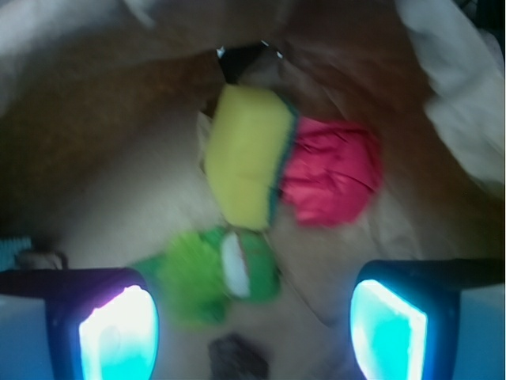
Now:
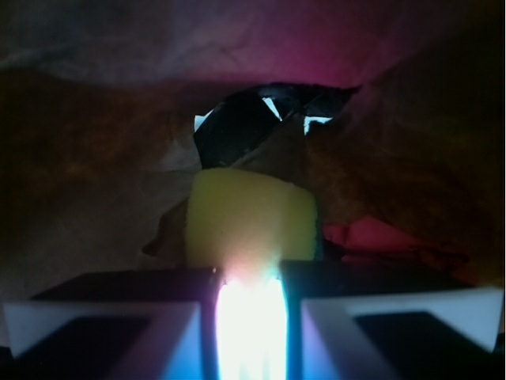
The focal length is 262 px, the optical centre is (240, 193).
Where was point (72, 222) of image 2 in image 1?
[172, 108]
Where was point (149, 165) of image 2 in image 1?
[207, 78]
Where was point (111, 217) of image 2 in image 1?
[190, 106]
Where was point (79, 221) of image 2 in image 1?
[176, 108]
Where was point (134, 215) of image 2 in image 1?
[200, 105]
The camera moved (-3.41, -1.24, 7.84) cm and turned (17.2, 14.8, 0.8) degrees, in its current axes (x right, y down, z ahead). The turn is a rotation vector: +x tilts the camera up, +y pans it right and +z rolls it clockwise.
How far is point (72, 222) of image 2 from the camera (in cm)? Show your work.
In image 1: (172, 108)
Lens distortion: too large to triangulate
Estimated depth ≈ 7.3 cm
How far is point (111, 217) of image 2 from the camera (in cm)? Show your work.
In image 1: (190, 106)
Lens distortion: small
Corrected for the turn = (190, 106) rotated by (-17.2, -14.8, -0.8) degrees = (118, 185)
Parallax in y = 185 - 217 = -32 px
Pixels from centre = 185 - 193 = -8 px
Depth = (focal length · move down - pixels from centre · move ahead) / parallax = (262 · (-1.24) - (-8) · 7.84) / (-32) = (-324.88 - (-62.72)) / (-32) = -262.16 / (-32) = 8.2 cm
